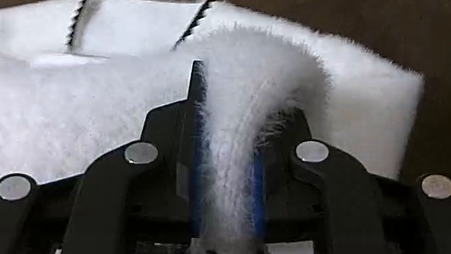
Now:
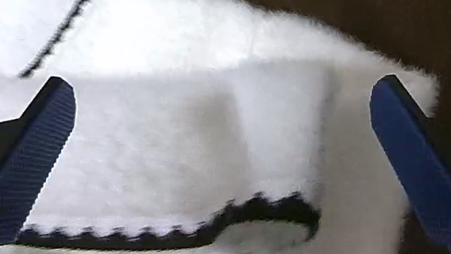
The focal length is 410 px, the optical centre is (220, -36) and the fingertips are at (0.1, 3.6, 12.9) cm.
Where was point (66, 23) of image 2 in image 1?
[180, 41]
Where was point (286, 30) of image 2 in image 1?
[332, 44]
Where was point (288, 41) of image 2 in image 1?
[333, 51]
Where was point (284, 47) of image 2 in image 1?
[333, 56]
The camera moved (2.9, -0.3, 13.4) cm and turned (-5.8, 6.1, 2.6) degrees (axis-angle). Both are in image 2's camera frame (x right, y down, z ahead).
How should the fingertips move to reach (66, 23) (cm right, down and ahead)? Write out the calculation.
Match in image 1: (180, 41)
Lens distortion: too large to triangulate
Depth by eye ≈ 26.9 cm
Right of the camera ≈ -10.7 cm
Down from the camera ≈ 4.1 cm
Offset = (right, down, depth) − fingertips = (-10.7, 4.1, 26.9) − (0.1, 3.6, 12.9) = (-10.8, 0.5, 14.0) cm
Would the fingertips close on that exact spot? no
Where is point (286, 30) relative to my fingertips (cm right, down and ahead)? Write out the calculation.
Match in image 1: (332, 44)
Lens distortion: too large to triangulate
Depth by eye ≈ 21.6 cm
Right of the camera = (x − centre x) × depth / focal length = (286 − 220) × 21.6 / 410 = 3.5 cm
Down from the camera = (y − centre y) × depth / focal length = (30 − (-36)) × 21.6 / 410 = 3.5 cm
Offset = (right, down, depth) − fingertips = (3.5, 3.5, 21.6) − (0.1, 3.6, 12.9) = (3.4, -0.1, 8.7) cm
Would the fingertips close on that exact spot? no
